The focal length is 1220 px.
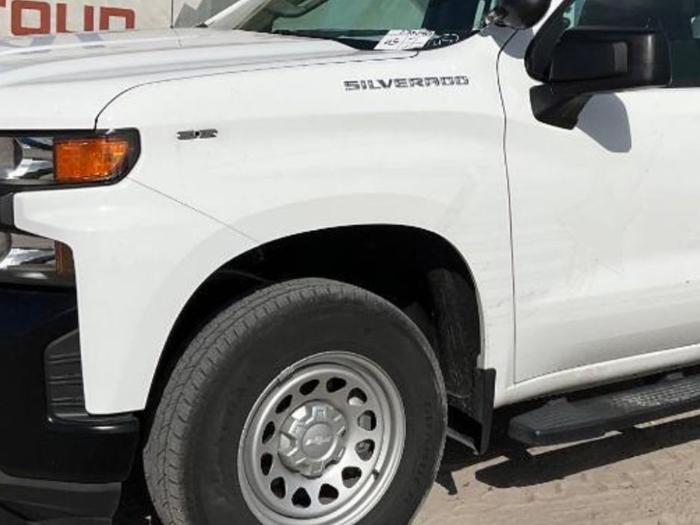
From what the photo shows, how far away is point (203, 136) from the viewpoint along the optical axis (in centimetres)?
305

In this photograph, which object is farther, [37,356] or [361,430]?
[361,430]

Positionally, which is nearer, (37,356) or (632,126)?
(37,356)

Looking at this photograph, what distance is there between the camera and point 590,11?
393 centimetres

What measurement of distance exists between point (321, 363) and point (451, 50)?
3.18 feet

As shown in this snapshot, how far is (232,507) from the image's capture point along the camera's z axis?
325cm

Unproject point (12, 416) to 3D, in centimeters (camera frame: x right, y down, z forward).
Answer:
(-80, 36, 300)

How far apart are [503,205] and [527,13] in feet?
1.83

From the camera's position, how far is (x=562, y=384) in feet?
12.8

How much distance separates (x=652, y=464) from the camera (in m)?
4.52

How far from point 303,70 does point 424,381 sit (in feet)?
3.13

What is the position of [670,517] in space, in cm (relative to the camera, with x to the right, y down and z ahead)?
(106, 85, 403)

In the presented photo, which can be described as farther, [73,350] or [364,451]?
[364,451]

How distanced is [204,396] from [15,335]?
482 millimetres

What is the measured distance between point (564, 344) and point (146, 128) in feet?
5.03

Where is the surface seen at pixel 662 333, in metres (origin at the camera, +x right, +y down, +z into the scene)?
(1.05, 0.24, 4.05)

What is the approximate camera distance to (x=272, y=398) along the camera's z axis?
3.28 meters

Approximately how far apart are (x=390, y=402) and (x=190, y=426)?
0.63 m

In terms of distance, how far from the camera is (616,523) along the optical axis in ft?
13.0

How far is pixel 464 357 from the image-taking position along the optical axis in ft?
12.1

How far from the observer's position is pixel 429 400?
3.53 m
